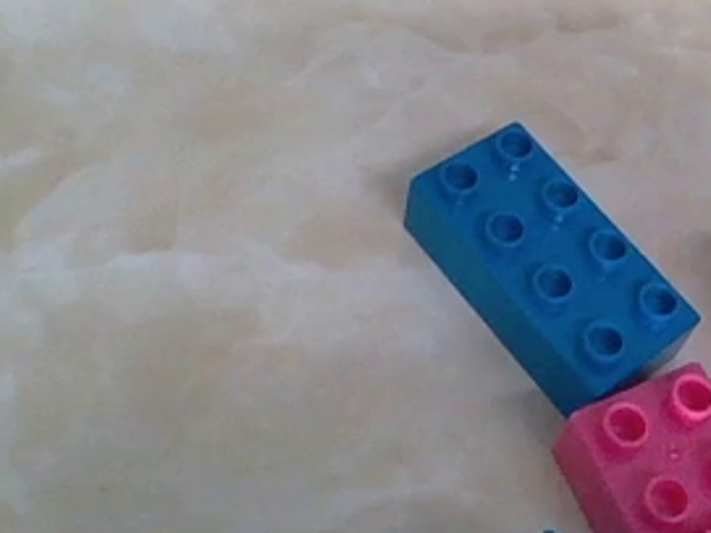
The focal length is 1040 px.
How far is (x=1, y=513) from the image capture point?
20.9 centimetres

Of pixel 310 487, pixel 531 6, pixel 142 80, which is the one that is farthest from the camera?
pixel 531 6

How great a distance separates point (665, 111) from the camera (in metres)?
0.267

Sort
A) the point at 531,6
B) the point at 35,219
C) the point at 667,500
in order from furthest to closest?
the point at 531,6 → the point at 35,219 → the point at 667,500

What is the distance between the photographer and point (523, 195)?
8.95 inches

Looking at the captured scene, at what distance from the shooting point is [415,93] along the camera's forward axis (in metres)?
0.266

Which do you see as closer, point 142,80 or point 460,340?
point 460,340

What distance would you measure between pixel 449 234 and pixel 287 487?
6.2 centimetres

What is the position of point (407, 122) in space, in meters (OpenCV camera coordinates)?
(0.014, -0.036, 0.260)

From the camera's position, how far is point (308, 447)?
21.7 centimetres

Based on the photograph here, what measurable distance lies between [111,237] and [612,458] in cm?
12.0

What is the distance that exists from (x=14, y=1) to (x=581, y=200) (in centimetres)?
15.3

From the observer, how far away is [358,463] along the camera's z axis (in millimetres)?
216

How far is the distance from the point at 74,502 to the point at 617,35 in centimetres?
18.1

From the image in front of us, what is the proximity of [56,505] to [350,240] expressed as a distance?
8.2cm

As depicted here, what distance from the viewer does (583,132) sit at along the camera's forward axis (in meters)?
0.262

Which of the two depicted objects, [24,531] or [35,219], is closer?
[24,531]

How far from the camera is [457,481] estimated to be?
0.214 meters

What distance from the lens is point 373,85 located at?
10.47 inches

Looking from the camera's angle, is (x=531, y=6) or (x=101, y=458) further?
(x=531, y=6)

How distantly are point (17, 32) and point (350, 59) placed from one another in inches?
3.23

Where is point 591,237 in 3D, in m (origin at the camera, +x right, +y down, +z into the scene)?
(0.051, -0.006, 0.218)

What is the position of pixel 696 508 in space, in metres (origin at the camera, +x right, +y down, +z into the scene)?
(0.065, 0.046, 0.193)
